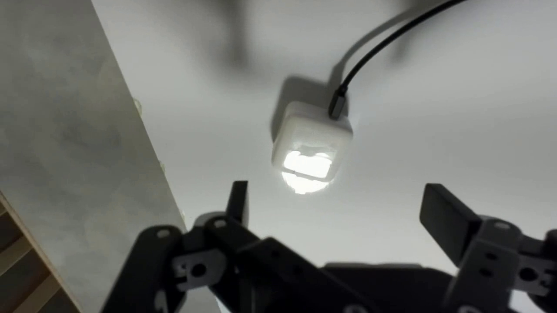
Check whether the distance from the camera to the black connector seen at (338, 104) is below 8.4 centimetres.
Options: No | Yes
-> No
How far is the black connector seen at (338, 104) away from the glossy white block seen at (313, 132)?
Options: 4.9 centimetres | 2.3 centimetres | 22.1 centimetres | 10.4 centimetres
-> 2.3 centimetres
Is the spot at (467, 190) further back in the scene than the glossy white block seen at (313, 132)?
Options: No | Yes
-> Yes
